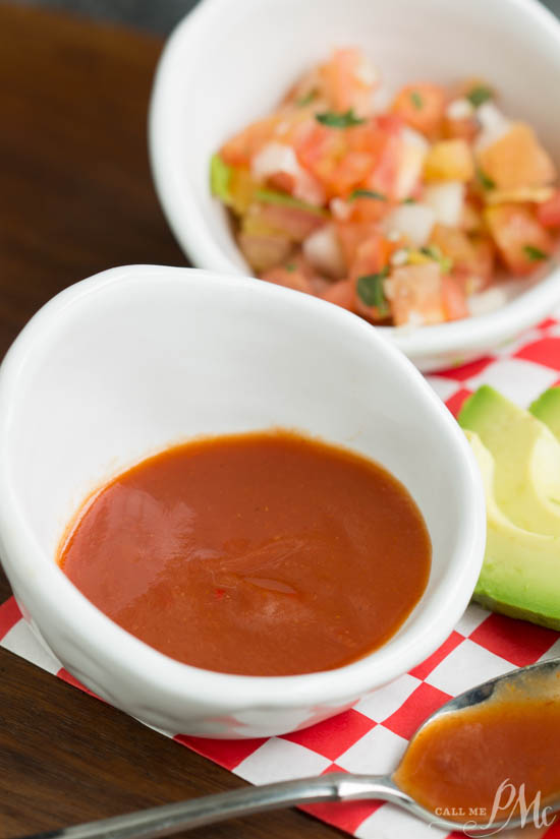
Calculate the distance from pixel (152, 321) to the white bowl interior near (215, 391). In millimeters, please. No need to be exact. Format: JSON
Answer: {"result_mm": 24}
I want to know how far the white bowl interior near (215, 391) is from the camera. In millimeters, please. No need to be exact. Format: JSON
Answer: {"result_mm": 355}
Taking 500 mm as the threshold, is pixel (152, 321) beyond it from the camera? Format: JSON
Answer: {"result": false}
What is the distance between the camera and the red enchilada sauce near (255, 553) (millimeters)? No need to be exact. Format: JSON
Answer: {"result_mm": 325}
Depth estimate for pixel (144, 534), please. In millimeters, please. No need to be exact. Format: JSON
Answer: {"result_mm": 326}
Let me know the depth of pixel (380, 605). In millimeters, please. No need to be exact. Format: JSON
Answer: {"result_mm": 316}
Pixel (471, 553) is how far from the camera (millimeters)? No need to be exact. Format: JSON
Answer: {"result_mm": 310}
